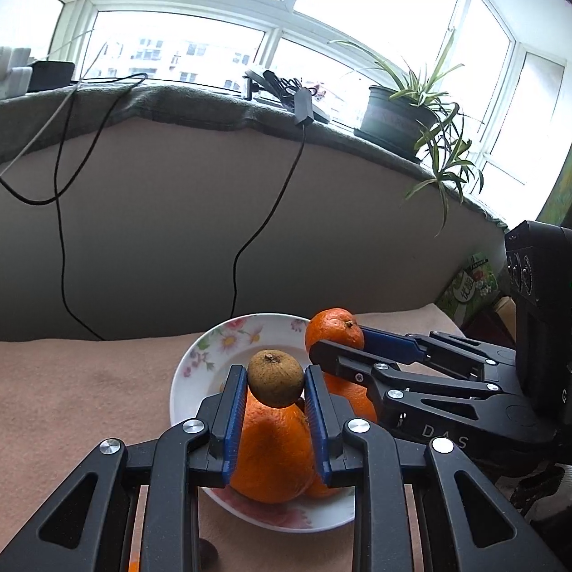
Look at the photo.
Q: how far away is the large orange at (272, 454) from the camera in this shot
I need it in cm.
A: Roughly 11.9 centimeters
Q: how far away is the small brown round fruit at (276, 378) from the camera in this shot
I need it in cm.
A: Roughly 10.9 centimeters
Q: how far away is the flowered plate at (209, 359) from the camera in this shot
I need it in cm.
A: Roughly 20.2 centimeters
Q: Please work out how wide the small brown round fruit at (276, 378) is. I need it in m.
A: Roughly 0.024 meters
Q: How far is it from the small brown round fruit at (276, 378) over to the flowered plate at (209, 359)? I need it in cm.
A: Roughly 10.6 centimeters
